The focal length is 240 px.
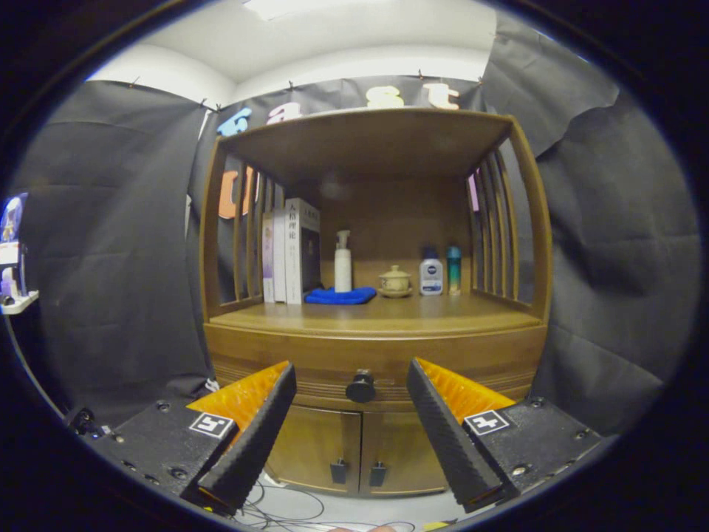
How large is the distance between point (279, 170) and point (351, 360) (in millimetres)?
532

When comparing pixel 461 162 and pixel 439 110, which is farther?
pixel 461 162

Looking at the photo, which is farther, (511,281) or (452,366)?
(511,281)

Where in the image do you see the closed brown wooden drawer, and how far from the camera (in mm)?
(316, 354), 302 mm

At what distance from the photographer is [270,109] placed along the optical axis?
1.043 metres

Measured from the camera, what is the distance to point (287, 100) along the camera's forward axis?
1.031m

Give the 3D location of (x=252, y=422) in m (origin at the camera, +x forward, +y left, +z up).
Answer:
(0.067, 0.040, -0.071)

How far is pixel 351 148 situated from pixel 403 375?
48.9cm

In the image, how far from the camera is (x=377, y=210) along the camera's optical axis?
65.0 cm

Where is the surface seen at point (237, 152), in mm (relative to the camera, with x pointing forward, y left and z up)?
(410, 251, 282)

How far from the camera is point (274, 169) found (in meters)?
0.536

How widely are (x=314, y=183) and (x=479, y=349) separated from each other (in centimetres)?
63.7

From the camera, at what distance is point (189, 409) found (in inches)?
2.32

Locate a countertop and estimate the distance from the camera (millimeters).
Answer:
(382, 315), 406 millimeters

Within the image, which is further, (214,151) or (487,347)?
(214,151)

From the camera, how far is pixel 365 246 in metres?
0.655

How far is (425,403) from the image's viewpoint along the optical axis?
0.100 meters

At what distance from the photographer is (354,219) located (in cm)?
66.1

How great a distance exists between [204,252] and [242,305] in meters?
0.163
